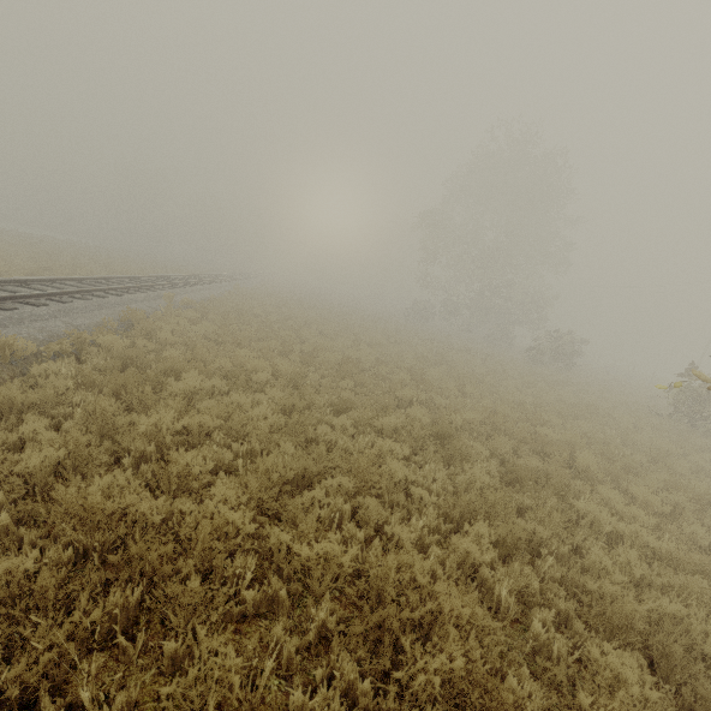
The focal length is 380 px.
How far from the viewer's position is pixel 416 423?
25.6 feet

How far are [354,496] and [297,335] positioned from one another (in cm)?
1093

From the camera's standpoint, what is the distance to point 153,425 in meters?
5.52

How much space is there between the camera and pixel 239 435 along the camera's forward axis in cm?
661

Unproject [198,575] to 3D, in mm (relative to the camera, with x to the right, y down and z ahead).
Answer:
(-1427, 2007, 3429)

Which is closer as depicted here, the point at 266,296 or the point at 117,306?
the point at 117,306

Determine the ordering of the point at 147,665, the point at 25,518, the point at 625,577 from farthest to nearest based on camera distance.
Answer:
the point at 625,577, the point at 25,518, the point at 147,665

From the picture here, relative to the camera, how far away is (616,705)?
9.47 feet

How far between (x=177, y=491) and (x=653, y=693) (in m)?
5.14

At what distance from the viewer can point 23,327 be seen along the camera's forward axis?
8.53 metres

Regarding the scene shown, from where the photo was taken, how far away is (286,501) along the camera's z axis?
5063 millimetres

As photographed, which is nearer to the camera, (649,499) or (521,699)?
(521,699)

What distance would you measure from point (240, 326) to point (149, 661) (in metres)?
13.9

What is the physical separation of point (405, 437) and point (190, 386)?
4331 mm

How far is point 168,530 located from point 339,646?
223 centimetres

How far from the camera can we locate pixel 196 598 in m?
3.11

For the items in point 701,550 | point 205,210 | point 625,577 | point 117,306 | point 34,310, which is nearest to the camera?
point 625,577

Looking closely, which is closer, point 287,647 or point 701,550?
point 287,647

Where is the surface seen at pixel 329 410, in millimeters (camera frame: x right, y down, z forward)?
(-603, 1274, 8855)

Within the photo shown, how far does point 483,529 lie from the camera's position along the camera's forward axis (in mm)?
5072

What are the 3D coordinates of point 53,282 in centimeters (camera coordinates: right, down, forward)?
(-1053, -252, 1335)

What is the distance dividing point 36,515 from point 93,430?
1.43m
